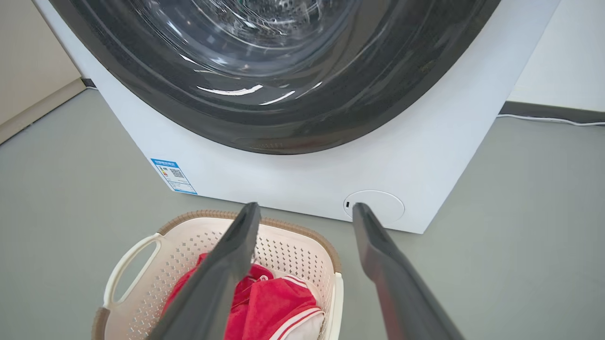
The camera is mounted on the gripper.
farther from camera (the spot at pixel column 375, row 320 vs the spot at pixel column 297, row 98) = spot at pixel column 375, row 320
farther from camera (the spot at pixel column 94, row 176 vs the basket at column 293, row 250) = spot at pixel column 94, row 176
farther from camera (the spot at pixel column 469, row 265 vs the spot at pixel column 170, row 98) = spot at pixel column 469, row 265
